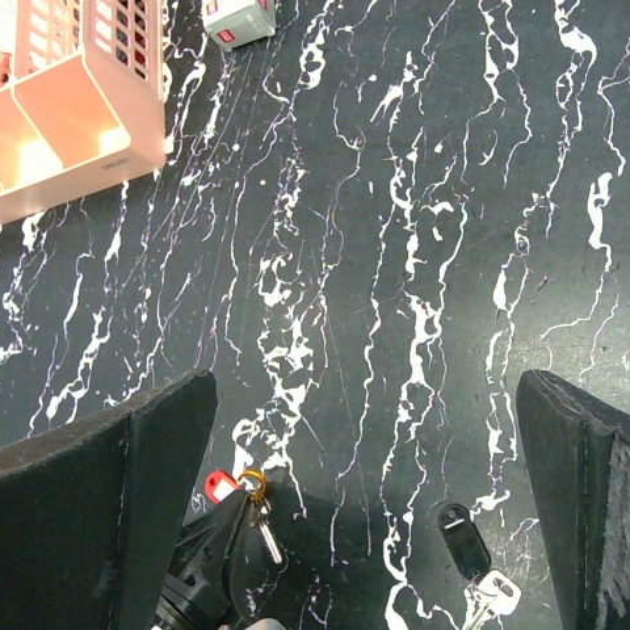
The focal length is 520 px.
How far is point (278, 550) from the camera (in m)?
0.379
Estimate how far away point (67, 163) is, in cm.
47.7
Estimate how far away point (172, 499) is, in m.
0.116
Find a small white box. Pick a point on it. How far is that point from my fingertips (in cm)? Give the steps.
Where the fingertips would meet: at (365, 378), depth ≈ 14.9 cm
Small white box: at (236, 22), depth ≈ 44.8 cm
Ahead = object depth - fingertip depth = 44.8 - 14.9 = 29.9 cm
Right of the fingertips ≈ -12.9 cm
Down from the fingertips ≈ -27.7 cm
Total distance = sqrt(ahead^2 + right^2 + down^2) = sqrt(29.9^2 + (-12.9)^2 + (-27.7)^2) = 42.8 cm
